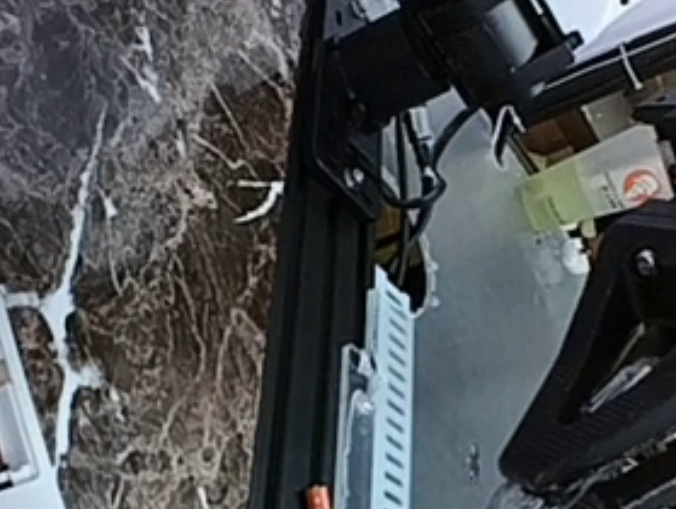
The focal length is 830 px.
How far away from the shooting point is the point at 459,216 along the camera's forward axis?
2.134 ft

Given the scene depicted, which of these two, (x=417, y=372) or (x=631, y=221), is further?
(x=417, y=372)

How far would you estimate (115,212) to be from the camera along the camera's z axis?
32.9 cm

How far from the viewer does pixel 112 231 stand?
1.061ft

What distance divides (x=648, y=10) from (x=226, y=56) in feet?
1.52

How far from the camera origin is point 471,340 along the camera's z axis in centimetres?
58.7

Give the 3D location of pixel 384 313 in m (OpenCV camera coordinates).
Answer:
(0.027, 0.035, 0.489)

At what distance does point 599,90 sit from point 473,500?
43.9cm

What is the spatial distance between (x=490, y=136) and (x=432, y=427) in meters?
0.40

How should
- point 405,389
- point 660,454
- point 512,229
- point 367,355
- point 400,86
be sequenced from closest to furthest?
point 660,454 → point 367,355 → point 405,389 → point 400,86 → point 512,229

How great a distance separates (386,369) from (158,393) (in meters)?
0.18

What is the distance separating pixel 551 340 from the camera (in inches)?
29.75

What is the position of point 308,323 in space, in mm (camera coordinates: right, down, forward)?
(-15, 35, 421)

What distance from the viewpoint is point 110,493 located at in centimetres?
27.4

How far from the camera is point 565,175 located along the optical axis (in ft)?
2.65

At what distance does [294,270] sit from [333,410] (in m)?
0.07

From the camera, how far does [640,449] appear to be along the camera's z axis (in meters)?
0.16

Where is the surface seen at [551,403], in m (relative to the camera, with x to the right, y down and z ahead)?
(0.047, 0.032, 0.175)

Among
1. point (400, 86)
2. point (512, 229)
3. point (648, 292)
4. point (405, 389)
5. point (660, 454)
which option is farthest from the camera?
point (512, 229)

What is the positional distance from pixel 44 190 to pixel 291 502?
0.566 ft

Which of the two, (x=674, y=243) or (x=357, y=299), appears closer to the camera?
(x=674, y=243)

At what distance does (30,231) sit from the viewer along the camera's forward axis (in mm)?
286

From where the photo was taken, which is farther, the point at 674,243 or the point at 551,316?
the point at 551,316
